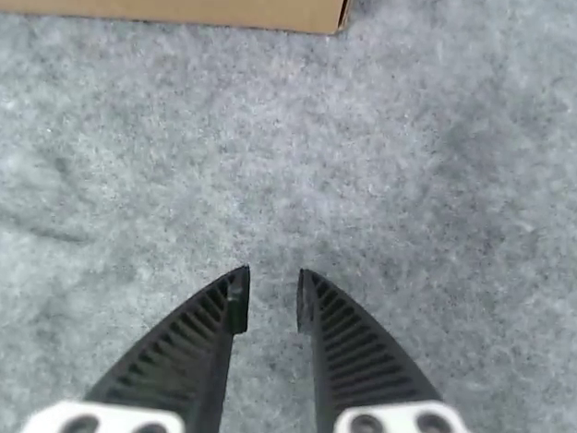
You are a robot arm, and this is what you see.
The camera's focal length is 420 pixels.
depth of the point at x=208, y=197: 0.153 m
the point at x=195, y=89 distance to camera: 0.161 m
measured depth of the point at x=52, y=308: 0.145 m
the point at x=152, y=210 depth: 0.152 m
est. distance the point at x=550, y=84 to the point at x=280, y=164: 0.111 m
the point at x=430, y=324 distance from viewpoint: 0.146 m
